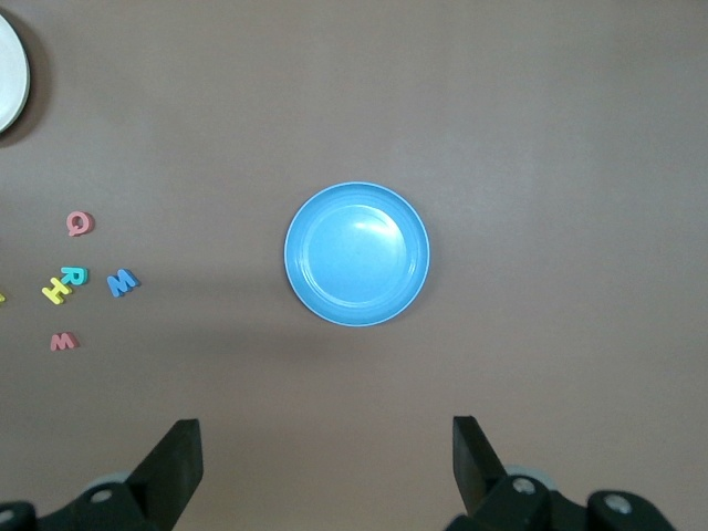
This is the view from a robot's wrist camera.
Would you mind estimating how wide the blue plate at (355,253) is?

19.9 cm

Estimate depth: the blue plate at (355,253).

60.3 cm

